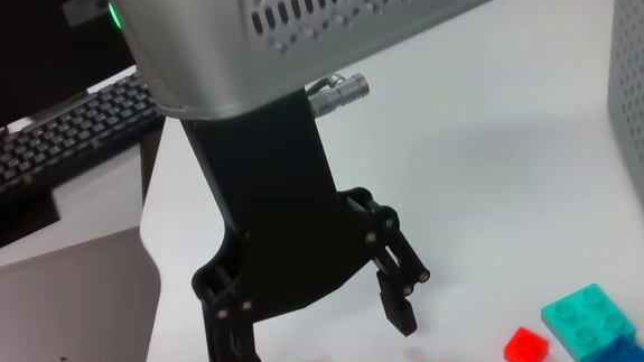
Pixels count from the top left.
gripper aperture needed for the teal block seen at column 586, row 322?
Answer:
Something like 3.1 centimetres.
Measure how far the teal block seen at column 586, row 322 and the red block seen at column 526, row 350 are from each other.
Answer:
It's about 3.1 centimetres.
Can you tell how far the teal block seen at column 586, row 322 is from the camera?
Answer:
I'd estimate 32.1 centimetres.
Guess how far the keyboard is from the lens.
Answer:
The camera is 85.8 centimetres from the keyboard.
